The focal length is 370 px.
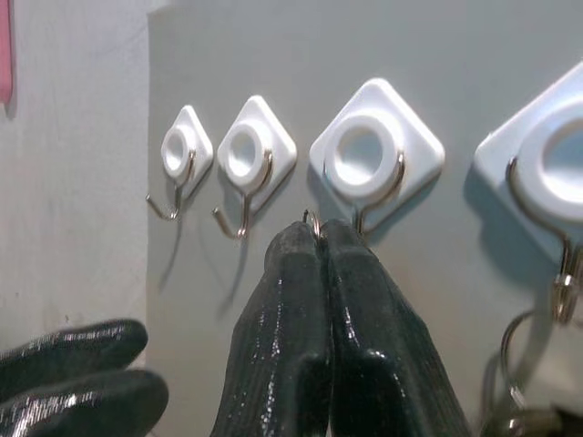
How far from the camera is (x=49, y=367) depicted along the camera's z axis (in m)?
0.136

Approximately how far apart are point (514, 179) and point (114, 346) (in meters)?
0.150

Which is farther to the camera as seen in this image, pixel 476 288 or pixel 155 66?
pixel 155 66

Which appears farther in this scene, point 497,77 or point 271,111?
point 271,111

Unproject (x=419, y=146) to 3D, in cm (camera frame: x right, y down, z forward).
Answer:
(3.8, -2.0, 11.1)

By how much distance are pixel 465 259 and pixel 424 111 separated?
0.150 feet

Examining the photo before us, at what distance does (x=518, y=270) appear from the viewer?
0.320ft

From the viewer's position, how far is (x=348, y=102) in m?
0.127

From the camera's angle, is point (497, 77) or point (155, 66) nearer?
point (497, 77)

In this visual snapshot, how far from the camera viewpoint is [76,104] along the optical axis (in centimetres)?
32.9

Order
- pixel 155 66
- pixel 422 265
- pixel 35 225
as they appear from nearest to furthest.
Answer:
pixel 422 265
pixel 155 66
pixel 35 225

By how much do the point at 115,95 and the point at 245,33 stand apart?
151 millimetres

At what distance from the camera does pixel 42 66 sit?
0.398m

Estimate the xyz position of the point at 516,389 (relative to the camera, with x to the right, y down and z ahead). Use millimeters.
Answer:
(60, 47, 98)

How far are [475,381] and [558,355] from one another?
2.3cm

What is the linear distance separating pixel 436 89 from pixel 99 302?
31.0 cm

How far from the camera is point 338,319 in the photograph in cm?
6.3

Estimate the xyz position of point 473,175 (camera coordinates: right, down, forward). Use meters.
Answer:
(0.051, -0.011, 0.103)

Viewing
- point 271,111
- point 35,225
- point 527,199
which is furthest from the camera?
point 35,225

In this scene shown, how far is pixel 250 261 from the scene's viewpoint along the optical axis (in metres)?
0.170

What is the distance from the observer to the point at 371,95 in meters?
0.120

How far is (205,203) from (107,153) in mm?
141

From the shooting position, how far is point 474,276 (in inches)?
4.16
